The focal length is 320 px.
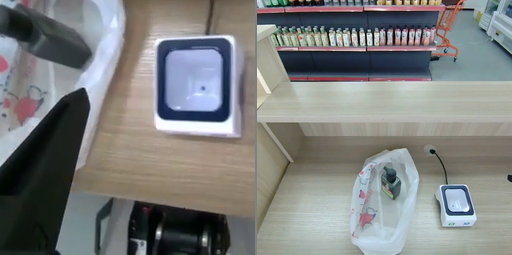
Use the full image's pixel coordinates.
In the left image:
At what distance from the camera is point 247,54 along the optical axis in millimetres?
365

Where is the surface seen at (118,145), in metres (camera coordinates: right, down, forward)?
(-0.010, 0.025, 0.446)

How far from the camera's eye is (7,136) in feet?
1.590

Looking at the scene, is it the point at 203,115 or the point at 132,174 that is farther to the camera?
the point at 132,174

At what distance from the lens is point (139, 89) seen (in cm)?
43.4

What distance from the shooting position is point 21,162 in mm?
92

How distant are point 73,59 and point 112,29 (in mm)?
73

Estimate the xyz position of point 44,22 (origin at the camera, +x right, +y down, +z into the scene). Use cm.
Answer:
(-10.0, -13.0, 40.7)

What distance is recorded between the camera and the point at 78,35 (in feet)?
1.548

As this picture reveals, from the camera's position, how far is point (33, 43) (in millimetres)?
393

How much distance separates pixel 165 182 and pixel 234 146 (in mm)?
102

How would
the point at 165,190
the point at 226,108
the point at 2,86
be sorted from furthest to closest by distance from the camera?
the point at 2,86, the point at 165,190, the point at 226,108

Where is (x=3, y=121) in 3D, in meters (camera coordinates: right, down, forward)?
(-0.180, -0.010, 0.507)

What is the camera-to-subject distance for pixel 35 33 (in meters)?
0.390

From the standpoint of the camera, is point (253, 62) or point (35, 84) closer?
point (253, 62)

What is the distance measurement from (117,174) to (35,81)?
20.0 centimetres

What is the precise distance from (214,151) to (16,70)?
12.63 inches

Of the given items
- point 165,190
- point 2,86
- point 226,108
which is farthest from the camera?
point 2,86

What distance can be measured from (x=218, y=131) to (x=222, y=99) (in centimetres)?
3.5

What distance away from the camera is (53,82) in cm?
50.0

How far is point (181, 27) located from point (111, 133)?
0.174m

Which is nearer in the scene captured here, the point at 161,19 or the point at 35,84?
the point at 161,19

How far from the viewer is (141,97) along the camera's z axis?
0.432 m
